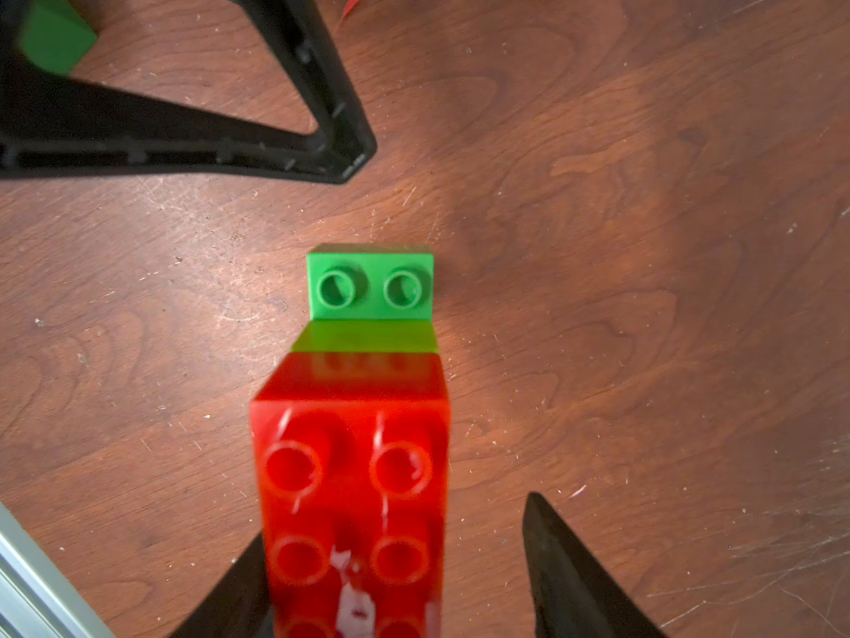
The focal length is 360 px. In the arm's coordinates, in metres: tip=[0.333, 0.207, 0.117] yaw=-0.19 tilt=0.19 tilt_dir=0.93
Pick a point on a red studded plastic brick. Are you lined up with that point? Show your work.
Red studded plastic brick: pixel (347, 415)
Going straight down, the gripper lands at: (403, 351)
Offset right in the image ≈ -0.014 m
Offset up in the image ≈ 0.045 m (as if seen from straight overhead; perspective puts the point's pixel below the landing spot)
Image right, in the arm's axes = (cos(yaw), sin(yaw)) = (cos(-0.19), sin(-0.19)) = (0.982, -0.189)
Image up, in the arm's axes = (-sin(yaw), cos(yaw)) = (0.189, 0.982)
Move = offset right · image right + offset up · image up = -0.014 · (0.982, -0.189) + 0.045 · (0.189, 0.982) = (-0.005, 0.047) m
Target = tip + move = (0.333, 0.207) + (-0.005, 0.047) = (0.328, 0.254) m
Distance to move = √((-0.005)² + 0.047²) = 0.047 m
Lined up (within 0.02 m)? 0.047 ≥ 0.02, so no
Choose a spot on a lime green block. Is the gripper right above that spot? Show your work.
Lime green block: pixel (368, 282)
Going straight down, the gripper lands at: (403, 351)
Offset right in the image ≈ -0.012 m
Offset up in the image ≈ 0.058 m
Image right, in the arm's axes = (cos(yaw), sin(yaw)) = (cos(-0.19), sin(-0.19)) = (0.982, -0.189)
Image up, in the arm's axes = (-sin(yaw), cos(yaw)) = (0.189, 0.982)
Move = offset right · image right + offset up · image up = -0.012 · (0.982, -0.189) + 0.058 · (0.189, 0.982) = (-0.001, 0.059) m
Target = tip + move = (0.333, 0.207) + (-0.001, 0.059) = (0.332, 0.266) m
Distance to move = √((-0.001)² + 0.059²) = 0.059 m
Lined up (within 0.02 m)? 0.059 ≥ 0.02, so no
